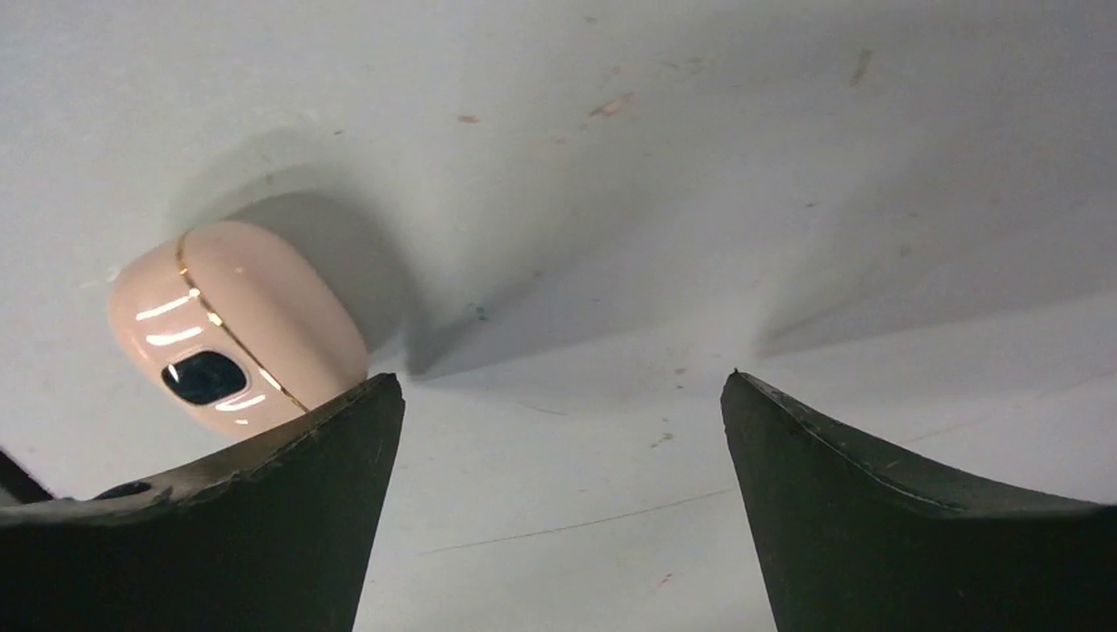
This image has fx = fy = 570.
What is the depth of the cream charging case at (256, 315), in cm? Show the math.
True size ≈ 4.1 cm
Opposite edges: (154, 384), (317, 275)
Size in pixels = √((317 − 154)² + (384 − 275)²) = 196 px
Depth = focal length × true size / size in pixels = 570 × 4.1 / 196 = 11.9 cm
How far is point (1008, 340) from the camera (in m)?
0.160
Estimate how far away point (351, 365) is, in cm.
13.2
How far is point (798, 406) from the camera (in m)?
0.116
